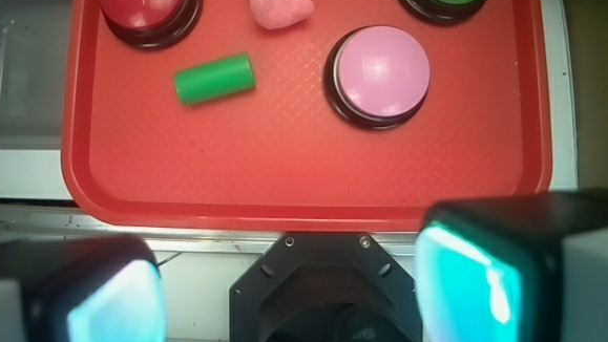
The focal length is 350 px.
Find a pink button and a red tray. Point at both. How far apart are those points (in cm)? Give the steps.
Pink button: at (381, 73), depth: about 26.6 cm
Red tray: at (290, 178), depth: about 29.4 cm
Difference across the image: about 11.0 cm
Depth difference = 29.4 - 26.6 = 2.8 cm
Straight-line distance = sqrt(difference across the image^2 + depth difference^2) = sqrt(11.0^2 + 2.8^2) = 11.4 cm
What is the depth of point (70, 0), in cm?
30.7
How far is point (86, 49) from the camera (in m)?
0.292
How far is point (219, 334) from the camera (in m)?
0.283
